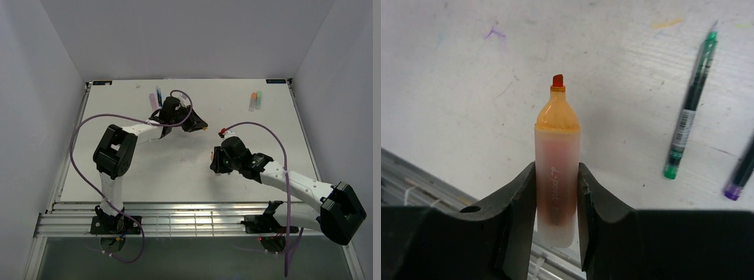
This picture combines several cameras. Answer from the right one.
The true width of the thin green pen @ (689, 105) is 10 mm.
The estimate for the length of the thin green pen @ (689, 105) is 125 mm.
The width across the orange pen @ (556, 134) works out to 25 mm.
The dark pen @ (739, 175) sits 175 mm from the camera.
